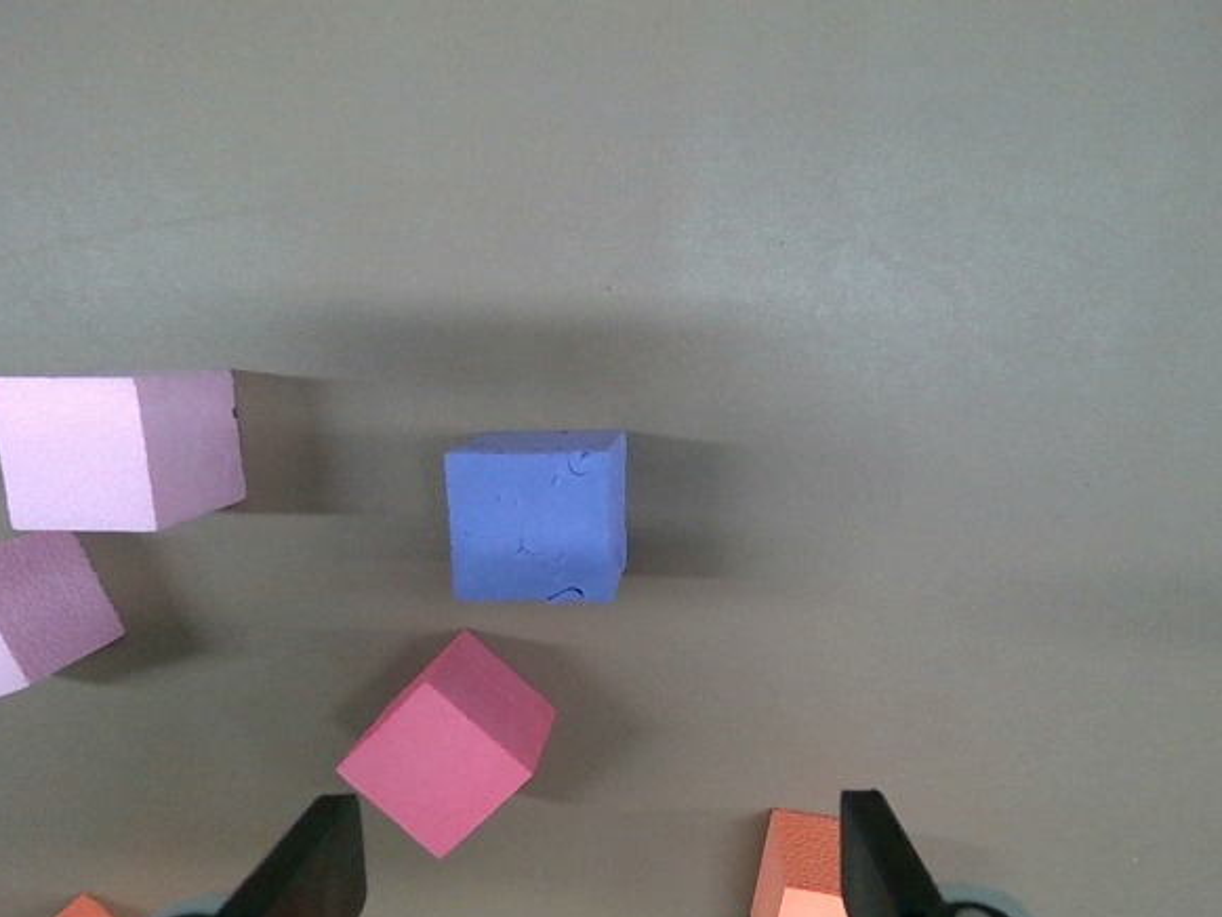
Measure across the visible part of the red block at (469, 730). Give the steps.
Physical size ~ 8.0 cm
Edges: (391, 819), (518, 675)
Size in the image = sqrt((518 - 391)**2 + (819 - 675)**2) = 192 px
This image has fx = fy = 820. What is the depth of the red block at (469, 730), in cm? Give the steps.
Distance from the camera = focal length * physical size / size in the image = 820 * 8.0 / 192 = 34.2 cm
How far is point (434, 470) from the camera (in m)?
0.36
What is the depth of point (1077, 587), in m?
0.36
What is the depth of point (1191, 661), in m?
0.37
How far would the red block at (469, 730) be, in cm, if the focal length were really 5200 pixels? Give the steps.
Distance from the camera = focal length * physical size / size in the image = 5200 * 8.0 / 192 = 216.7 cm
